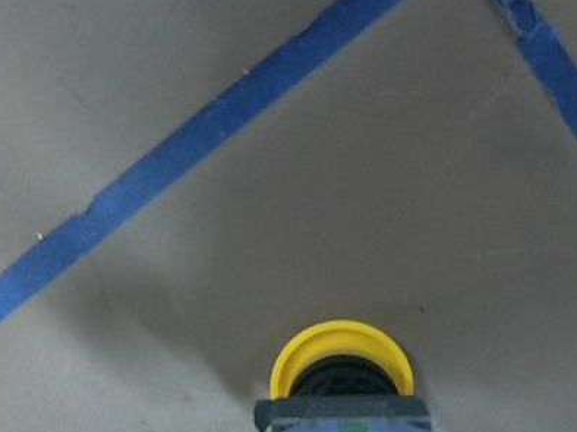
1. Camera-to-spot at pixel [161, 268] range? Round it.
19 centimeters
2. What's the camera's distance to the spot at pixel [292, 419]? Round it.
14 centimeters
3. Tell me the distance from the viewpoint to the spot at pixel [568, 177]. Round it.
18 centimeters
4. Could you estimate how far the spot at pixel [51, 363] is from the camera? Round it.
19 centimeters
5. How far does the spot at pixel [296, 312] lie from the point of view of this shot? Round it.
19 centimeters
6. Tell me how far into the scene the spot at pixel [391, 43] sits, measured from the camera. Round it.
18 centimeters
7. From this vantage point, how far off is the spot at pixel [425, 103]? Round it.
18 centimeters
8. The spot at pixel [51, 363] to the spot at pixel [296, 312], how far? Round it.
7 centimeters
